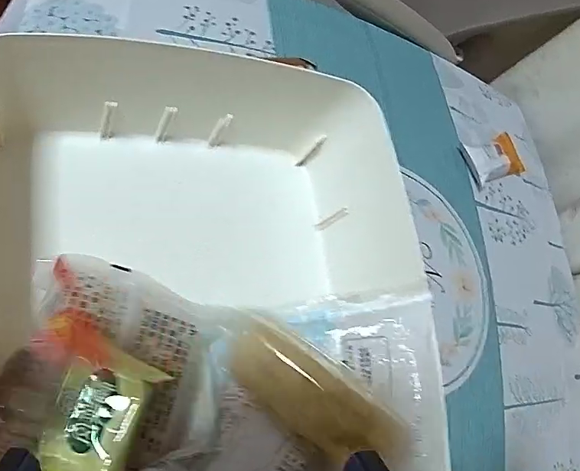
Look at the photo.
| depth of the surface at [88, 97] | 26 cm |
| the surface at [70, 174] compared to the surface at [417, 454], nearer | The surface at [417, 454] |
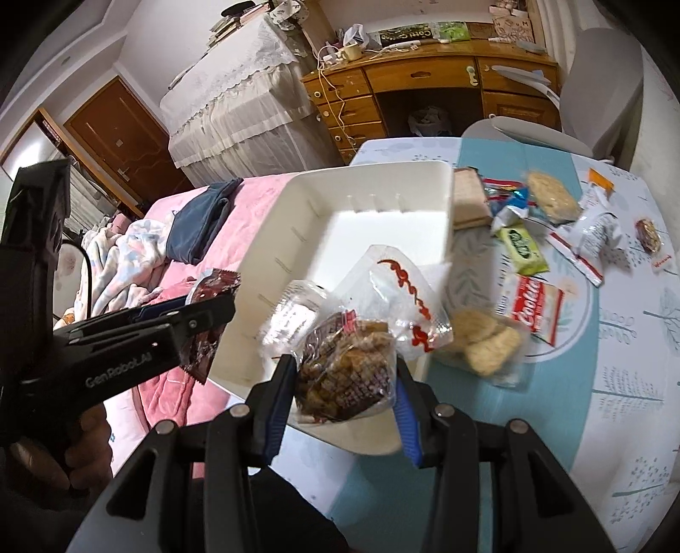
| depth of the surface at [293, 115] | 114 cm |
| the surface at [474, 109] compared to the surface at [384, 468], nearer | The surface at [384, 468] |
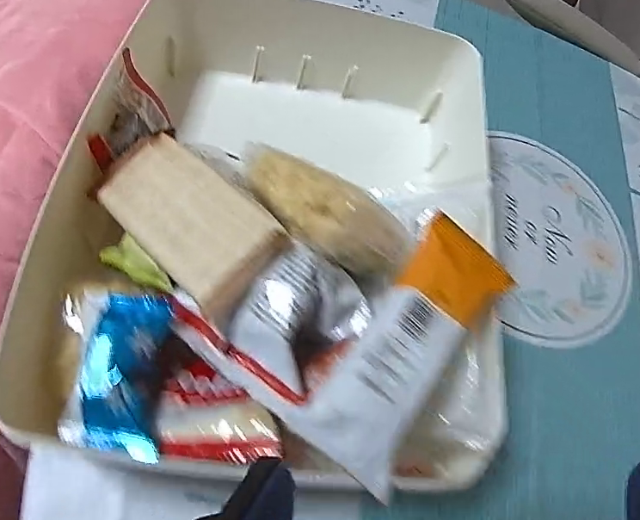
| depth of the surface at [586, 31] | 57 cm |
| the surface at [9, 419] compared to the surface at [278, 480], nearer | The surface at [278, 480] |
